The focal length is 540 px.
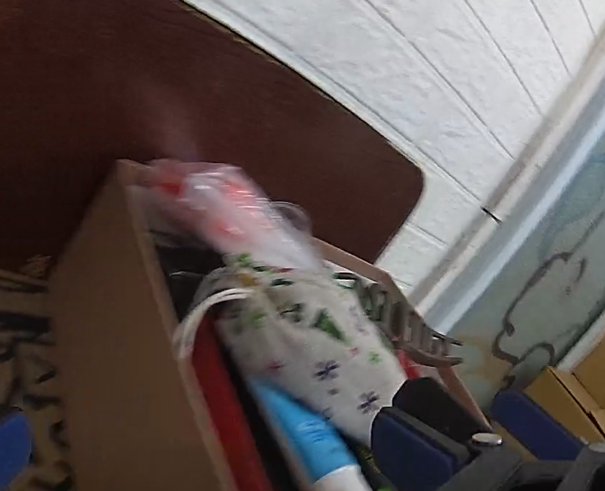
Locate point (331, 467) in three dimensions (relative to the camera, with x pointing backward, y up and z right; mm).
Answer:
(-232, -101, 16)

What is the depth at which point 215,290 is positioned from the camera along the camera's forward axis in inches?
10.41

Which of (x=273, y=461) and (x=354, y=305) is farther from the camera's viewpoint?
(x=354, y=305)

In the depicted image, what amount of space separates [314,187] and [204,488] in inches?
11.79

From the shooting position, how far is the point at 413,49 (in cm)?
47.5

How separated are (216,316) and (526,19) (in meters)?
0.49

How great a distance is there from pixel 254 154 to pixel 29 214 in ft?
0.55

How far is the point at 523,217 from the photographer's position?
0.71 m

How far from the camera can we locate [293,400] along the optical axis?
261 millimetres

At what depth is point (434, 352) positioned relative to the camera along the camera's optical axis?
0.39 m

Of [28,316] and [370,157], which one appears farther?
[370,157]

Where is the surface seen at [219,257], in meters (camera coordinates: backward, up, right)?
(-0.307, -0.007, -0.048)

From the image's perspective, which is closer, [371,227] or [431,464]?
[431,464]

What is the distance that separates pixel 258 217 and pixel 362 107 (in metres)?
0.25

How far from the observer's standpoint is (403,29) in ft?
1.49

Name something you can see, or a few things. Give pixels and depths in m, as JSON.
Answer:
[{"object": "brown cardboard box", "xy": [129, 384], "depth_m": 0.241}, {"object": "blue-and-white tube", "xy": [315, 448], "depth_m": 0.240}, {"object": "dark wooden board", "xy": [62, 95], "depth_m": 0.293}]

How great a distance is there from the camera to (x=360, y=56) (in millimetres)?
448

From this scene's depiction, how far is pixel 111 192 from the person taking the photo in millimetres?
322
